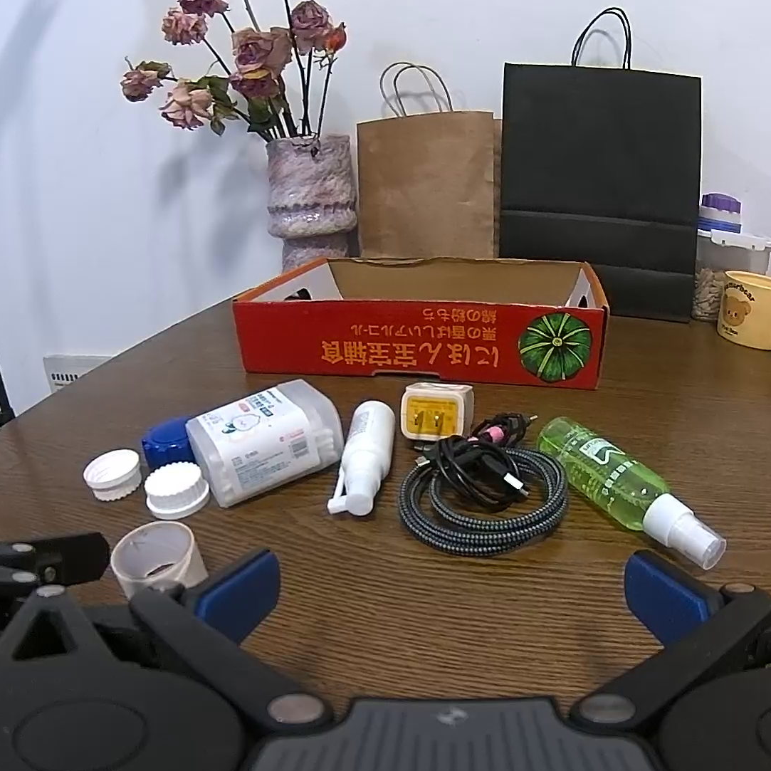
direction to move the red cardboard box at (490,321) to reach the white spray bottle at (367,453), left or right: left
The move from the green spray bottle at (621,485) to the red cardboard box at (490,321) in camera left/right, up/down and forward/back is 5.7 centimeters to the left, 11.3 centimeters up and 15.3 centimeters forward.
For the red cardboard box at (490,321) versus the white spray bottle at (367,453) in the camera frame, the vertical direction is up.
